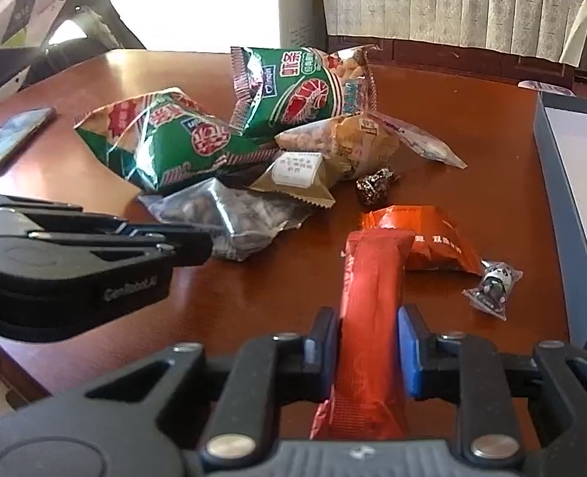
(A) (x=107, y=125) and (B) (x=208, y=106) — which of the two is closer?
(A) (x=107, y=125)

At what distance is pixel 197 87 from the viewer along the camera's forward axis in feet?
1.824

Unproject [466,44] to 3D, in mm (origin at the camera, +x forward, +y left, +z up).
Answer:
(1678, -716, 823)

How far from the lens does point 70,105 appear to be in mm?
553

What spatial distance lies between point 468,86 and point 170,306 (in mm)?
441

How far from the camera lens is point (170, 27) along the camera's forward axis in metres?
2.096

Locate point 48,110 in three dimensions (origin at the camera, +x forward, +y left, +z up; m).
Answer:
(0.519, 0.334, 0.160)

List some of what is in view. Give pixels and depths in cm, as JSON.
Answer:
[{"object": "long red snack stick", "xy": [373, 301], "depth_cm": 14.0}, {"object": "phone", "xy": [9, 141], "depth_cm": 45.5}, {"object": "orange packet", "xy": [430, 238], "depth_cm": 24.7}]

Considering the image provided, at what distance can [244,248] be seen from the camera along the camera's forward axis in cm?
25.7

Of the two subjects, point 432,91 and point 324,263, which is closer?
point 324,263

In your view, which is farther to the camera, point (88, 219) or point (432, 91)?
point (432, 91)

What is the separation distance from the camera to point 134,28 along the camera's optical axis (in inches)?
86.45

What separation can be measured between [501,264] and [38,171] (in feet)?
1.375

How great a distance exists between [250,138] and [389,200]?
5.10 inches

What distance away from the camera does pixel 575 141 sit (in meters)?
0.358

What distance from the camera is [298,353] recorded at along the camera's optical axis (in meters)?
0.097

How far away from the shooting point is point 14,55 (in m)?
0.918

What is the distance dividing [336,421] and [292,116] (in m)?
0.285
